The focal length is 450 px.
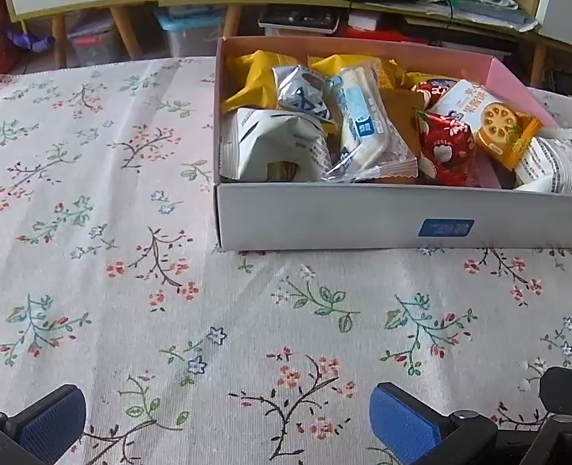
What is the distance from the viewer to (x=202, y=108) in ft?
1.114

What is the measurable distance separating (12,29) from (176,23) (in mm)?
469

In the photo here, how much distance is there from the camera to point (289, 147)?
232 mm

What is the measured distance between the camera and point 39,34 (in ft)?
3.207

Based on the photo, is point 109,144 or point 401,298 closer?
point 401,298

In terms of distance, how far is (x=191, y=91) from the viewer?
1.176ft

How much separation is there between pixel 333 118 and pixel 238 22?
874mm

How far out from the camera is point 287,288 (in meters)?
0.225

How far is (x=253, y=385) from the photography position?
18.7cm

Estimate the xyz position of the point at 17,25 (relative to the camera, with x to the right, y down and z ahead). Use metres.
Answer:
(-0.693, -0.582, 0.966)

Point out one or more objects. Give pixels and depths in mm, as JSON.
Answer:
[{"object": "orange lotus-root packet", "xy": [498, 119], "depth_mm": 255}, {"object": "white cardboard box", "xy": [350, 225], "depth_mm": 226}, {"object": "flowered cloth", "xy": [48, 255], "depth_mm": 231}, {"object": "red packet", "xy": [446, 149], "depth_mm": 224}]

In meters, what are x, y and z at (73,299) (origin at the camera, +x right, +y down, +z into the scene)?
(-0.109, 0.033, 0.212)

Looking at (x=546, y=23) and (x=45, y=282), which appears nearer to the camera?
(x=45, y=282)

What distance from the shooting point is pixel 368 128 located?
0.684 feet

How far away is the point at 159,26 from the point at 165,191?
93.6cm

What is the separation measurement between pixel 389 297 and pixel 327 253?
4.1 cm

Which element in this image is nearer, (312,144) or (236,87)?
(312,144)

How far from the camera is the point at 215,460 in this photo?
0.162m
